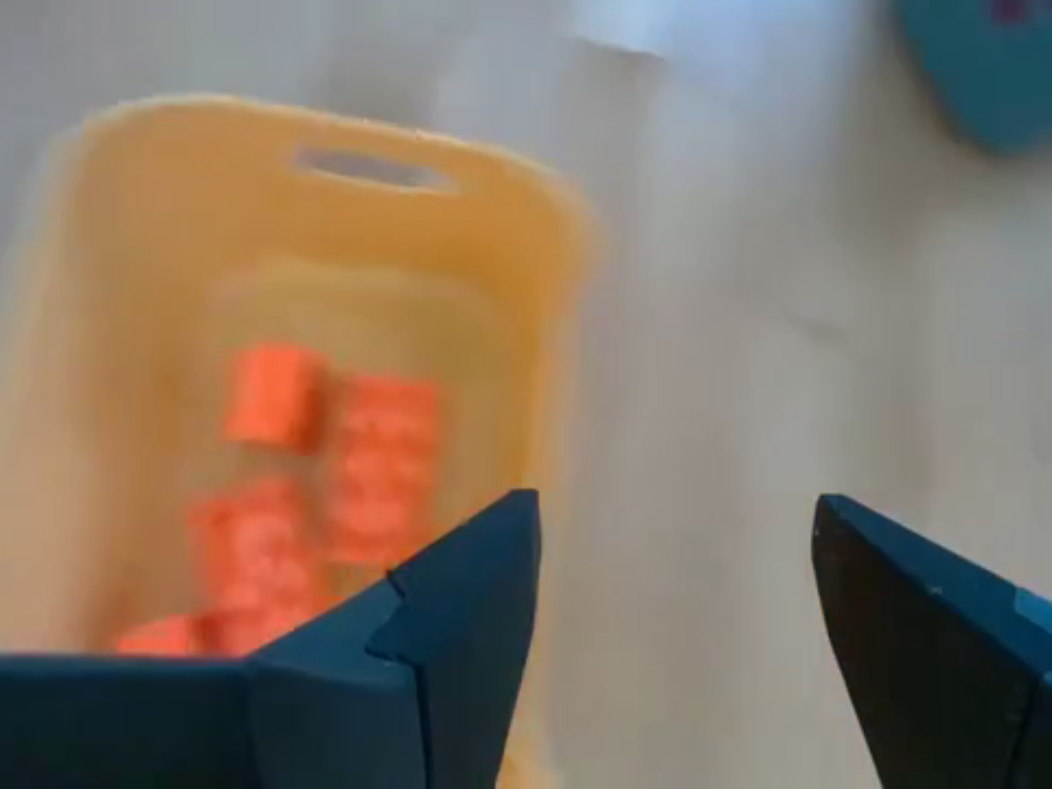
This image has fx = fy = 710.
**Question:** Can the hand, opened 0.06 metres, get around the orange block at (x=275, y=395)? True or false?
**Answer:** true

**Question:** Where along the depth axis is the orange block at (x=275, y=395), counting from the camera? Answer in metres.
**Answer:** That's 0.231 metres.

